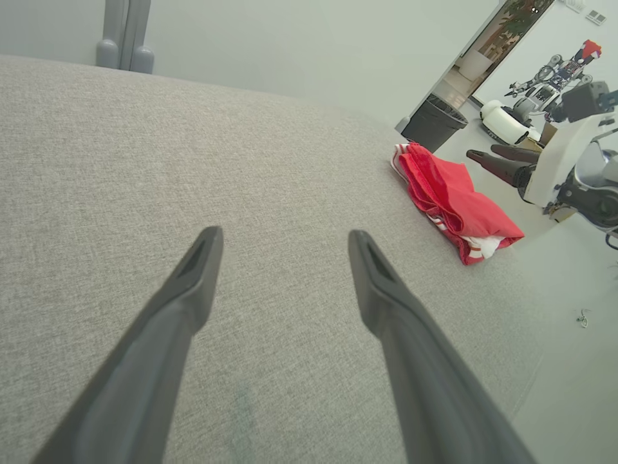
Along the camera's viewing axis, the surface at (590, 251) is 81.7 inches out.
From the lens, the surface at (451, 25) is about 37.5 inches away.
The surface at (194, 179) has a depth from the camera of 9.4 inches.
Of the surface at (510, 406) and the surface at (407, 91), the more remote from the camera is the surface at (407, 91).
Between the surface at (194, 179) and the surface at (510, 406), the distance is 13.5 inches.
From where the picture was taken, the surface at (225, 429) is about 6.1 inches away.
